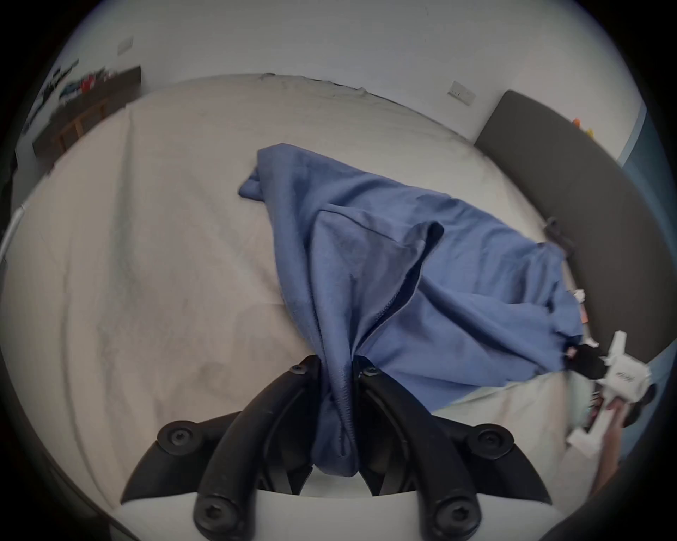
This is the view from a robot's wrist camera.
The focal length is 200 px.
Tell me the distance from the viewpoint to the surface at x=385, y=345. Measure in centimeters. Roughly is fine. Reply in plain English. Judging by eye, the surface at x=385, y=345 is 12 centimetres from the camera.
Could you work out the distance between the surface at x=495, y=205 and the surface at x=397, y=337 (centimeters)? Roughly is fine. Reply in plain English. The distance separating the surface at x=495, y=205 and the surface at x=397, y=337 is roughly 44 centimetres.
how far apart the surface at x=166, y=247 and the surface at x=385, y=345
Measure in centimeters. Roughly is fine. Reply in plain English. Measured point to point, the surface at x=166, y=247 and the surface at x=385, y=345 are 18 centimetres apart.
